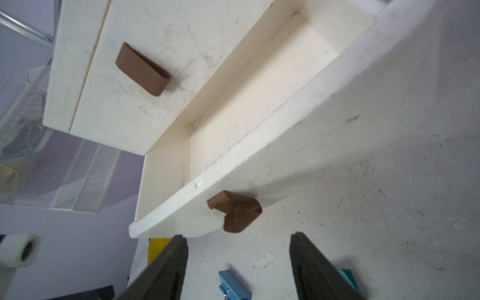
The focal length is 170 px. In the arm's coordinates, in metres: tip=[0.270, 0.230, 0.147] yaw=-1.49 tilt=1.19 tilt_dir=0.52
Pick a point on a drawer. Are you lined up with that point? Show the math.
Drawer: at (324, 84)
Where the gripper would land if lowered vertically: (331, 248)
Error right in the image ≈ 0.068 m (measured parallel to the ground, though from here the point appears left of the landing spot)
Error up in the image ≈ 0.047 m
Image right, in the arm's axes = (cos(yaw), sin(yaw)) = (cos(-1.49), sin(-1.49)) = (0.081, -0.997)
Image up, in the arm's axes = (-sin(yaw), cos(yaw)) = (0.997, 0.081)
Move = error right * image right + error up * image up = 0.068 * (0.081, -0.997) + 0.047 * (0.997, 0.081) = (0.052, -0.064) m
New position = tip + move = (0.270, 0.230) + (0.052, -0.064) = (0.322, 0.166) m
Length of the move = sqrt(0.052^2 + (-0.064)^2) = 0.082 m
Lined up (within 0.02 m)? 0.082 >= 0.02, so no
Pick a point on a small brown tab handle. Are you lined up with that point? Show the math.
Small brown tab handle: at (140, 69)
Where the gripper would land if lowered vertically: (331, 248)
Error right in the image ≈ -0.036 m
Error up in the image ≈ 0.110 m
Image right, in the arm's axes = (cos(yaw), sin(yaw)) = (cos(-1.49), sin(-1.49)) = (0.081, -0.997)
Image up, in the arm's axes = (-sin(yaw), cos(yaw)) = (0.997, 0.081)
Move = error right * image right + error up * image up = -0.036 * (0.081, -0.997) + 0.110 * (0.997, 0.081) = (0.107, 0.045) m
New position = tip + move = (0.270, 0.230) + (0.107, 0.045) = (0.377, 0.275) m
Length of the move = sqrt(0.107^2 + 0.045^2) = 0.116 m
Lined up (within 0.02 m)? 0.116 >= 0.02, so no
